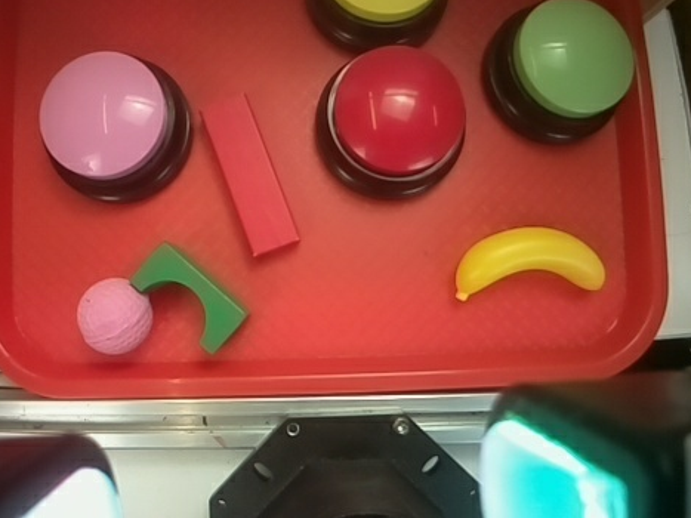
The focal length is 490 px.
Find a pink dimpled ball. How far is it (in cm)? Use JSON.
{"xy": [116, 314], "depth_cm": 25.1}
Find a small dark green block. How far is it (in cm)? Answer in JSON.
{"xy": [200, 289], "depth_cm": 25.8}
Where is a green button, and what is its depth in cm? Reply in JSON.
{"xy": [570, 59], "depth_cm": 26.4}
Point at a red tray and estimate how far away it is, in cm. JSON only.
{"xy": [345, 348], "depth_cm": 28.5}
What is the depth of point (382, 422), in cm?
26.4
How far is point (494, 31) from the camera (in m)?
0.295
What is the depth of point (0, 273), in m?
0.275
